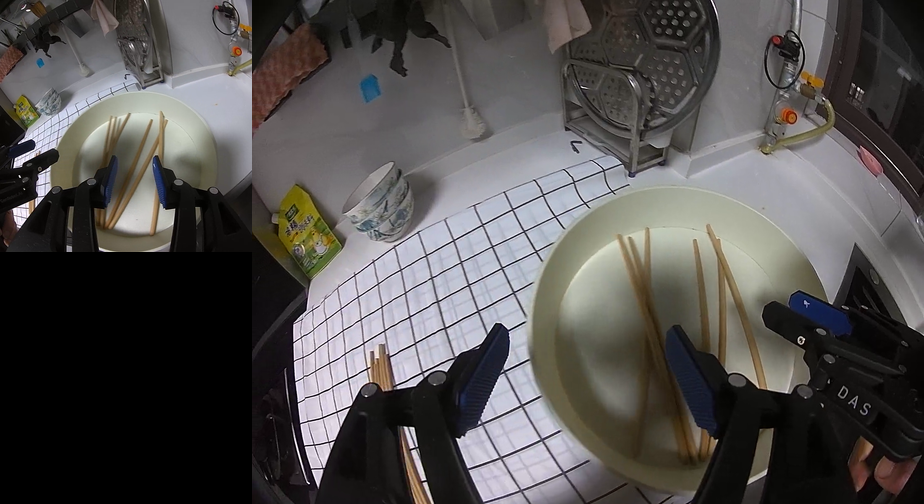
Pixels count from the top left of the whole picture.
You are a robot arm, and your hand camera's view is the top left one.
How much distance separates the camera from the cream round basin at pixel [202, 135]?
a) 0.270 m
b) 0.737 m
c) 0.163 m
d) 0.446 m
c
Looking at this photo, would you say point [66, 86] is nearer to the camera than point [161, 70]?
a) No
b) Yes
a
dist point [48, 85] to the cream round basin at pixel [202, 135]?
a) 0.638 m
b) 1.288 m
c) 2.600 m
a
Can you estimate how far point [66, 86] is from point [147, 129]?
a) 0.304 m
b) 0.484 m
b
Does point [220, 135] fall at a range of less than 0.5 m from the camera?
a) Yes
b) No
a
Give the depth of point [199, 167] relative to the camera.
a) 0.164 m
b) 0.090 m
a
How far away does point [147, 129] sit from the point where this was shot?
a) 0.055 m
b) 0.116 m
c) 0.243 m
c
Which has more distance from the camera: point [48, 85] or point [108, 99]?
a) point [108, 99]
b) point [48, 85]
b
